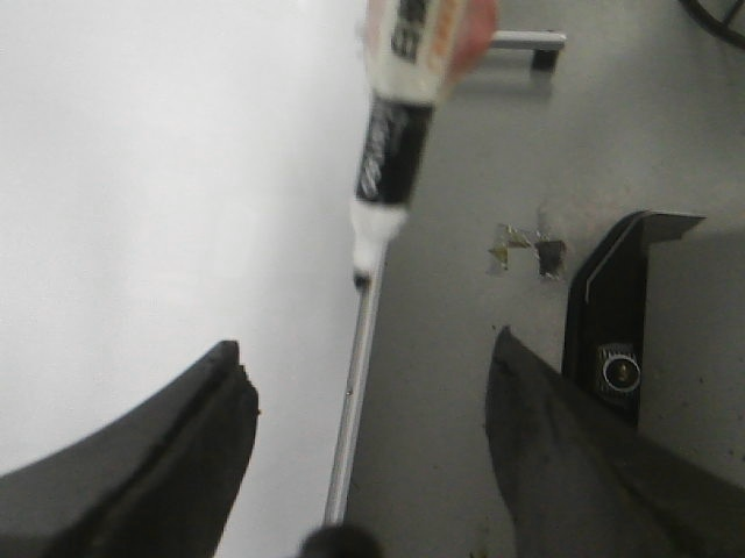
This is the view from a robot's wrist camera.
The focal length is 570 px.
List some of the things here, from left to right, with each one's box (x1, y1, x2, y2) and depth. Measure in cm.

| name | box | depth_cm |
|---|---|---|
| black plastic part | [0, 342, 258, 558] | 7.4 |
| black plastic part | [485, 329, 745, 558] | 8.1 |
| black plastic part | [531, 50, 560, 72] | 113.7 |
| black plastic part | [535, 241, 567, 277] | 106.6 |
| black plastic part | [562, 212, 704, 425] | 90.9 |

